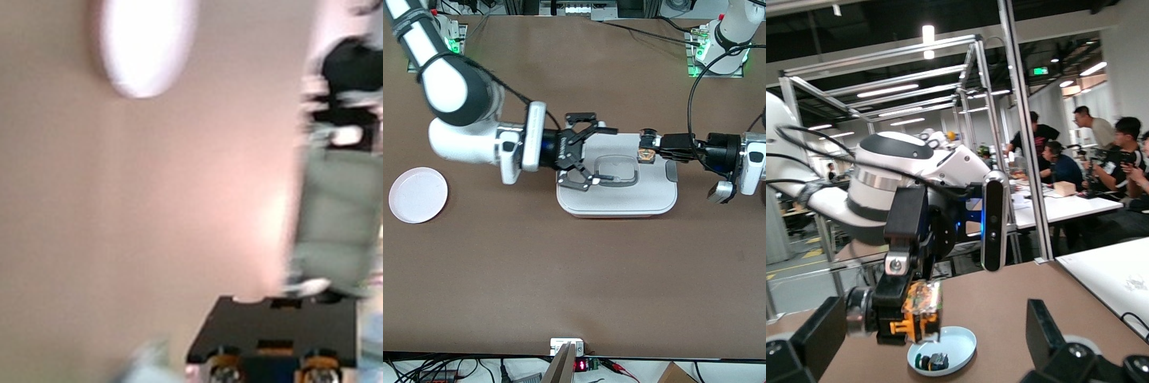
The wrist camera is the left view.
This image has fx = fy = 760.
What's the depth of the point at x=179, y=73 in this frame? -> Roughly 39.9in.
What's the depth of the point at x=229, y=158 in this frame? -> Roughly 49.5in.
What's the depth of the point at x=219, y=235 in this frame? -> Roughly 51.1in.
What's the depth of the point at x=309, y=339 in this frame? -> Roughly 5.3in.
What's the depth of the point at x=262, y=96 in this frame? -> Roughly 52.9in.
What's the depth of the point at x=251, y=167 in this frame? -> Roughly 54.0in.
